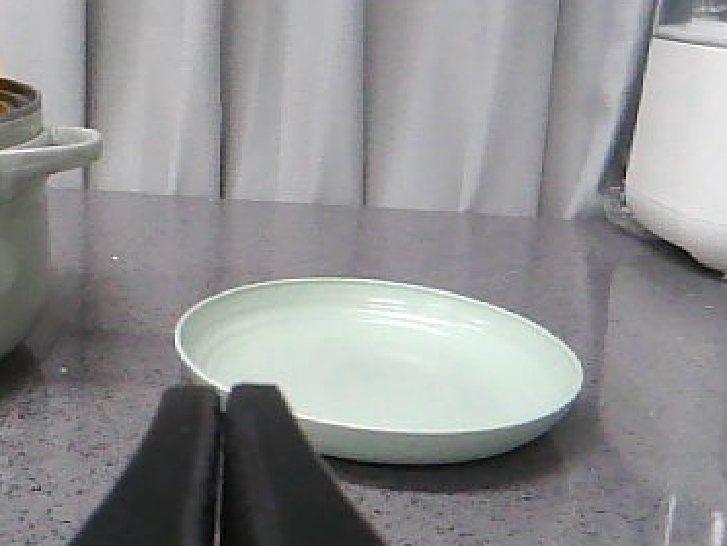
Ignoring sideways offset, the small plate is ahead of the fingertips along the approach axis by 35.8 cm.
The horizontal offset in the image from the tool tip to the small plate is 9.3 cm right.
